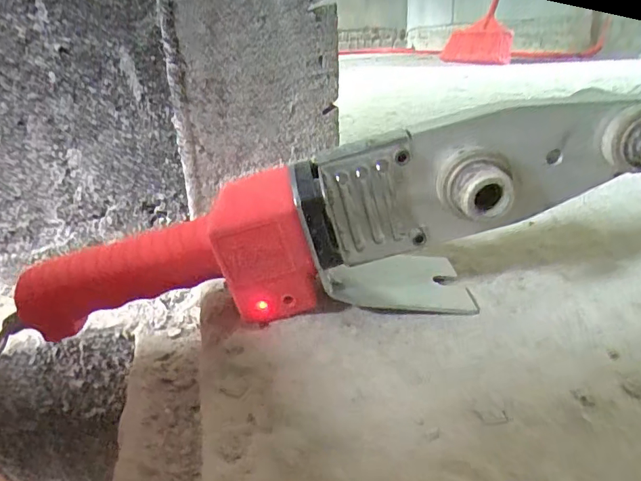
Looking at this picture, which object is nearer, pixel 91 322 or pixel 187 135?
pixel 187 135

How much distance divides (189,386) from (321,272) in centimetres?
12.4

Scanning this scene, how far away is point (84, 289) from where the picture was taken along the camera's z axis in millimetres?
251

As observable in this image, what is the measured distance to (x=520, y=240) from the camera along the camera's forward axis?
0.32m

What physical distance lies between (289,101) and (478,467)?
24.5cm

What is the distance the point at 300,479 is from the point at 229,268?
0.11 metres

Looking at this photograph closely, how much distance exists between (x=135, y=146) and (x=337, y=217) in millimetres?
243

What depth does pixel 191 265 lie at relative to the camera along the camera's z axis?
24.0 cm

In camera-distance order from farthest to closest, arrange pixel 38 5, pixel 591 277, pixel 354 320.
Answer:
pixel 38 5 → pixel 591 277 → pixel 354 320

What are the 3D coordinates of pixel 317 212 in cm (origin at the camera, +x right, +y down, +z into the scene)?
(-0.1, -1.3, 22.4)

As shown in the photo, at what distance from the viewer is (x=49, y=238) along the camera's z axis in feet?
1.36

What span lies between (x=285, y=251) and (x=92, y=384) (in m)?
0.25

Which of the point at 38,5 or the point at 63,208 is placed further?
the point at 63,208

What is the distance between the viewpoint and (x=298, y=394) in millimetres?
204

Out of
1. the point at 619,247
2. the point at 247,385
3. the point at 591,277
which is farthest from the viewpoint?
the point at 619,247

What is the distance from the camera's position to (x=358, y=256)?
0.25m

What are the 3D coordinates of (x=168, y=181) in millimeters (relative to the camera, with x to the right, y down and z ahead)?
(-135, -52, 416)

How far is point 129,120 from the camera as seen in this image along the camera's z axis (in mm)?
392

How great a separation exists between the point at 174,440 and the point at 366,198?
16.9cm

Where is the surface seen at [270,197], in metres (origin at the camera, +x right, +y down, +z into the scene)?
(-0.024, -0.020, 0.224)

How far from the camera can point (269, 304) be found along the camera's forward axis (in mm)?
242

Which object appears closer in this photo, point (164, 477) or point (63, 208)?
point (164, 477)

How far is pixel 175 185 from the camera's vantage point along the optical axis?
16.43 inches
